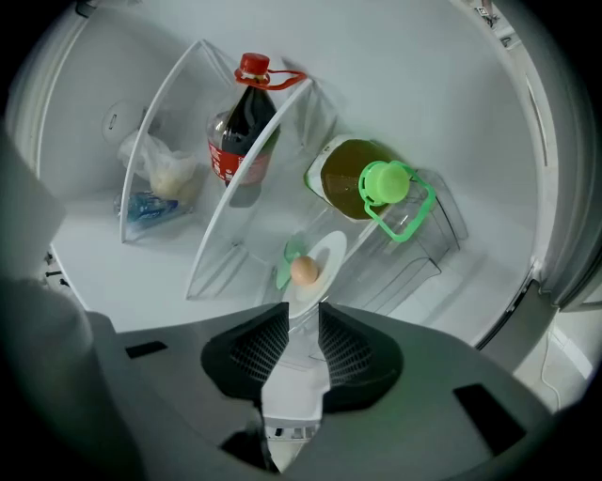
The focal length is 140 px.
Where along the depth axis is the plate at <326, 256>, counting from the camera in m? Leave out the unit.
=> 0.204
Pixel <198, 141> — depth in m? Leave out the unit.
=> 0.352
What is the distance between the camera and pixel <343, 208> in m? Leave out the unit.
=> 0.151
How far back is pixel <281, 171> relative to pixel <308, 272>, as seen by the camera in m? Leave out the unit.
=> 0.209
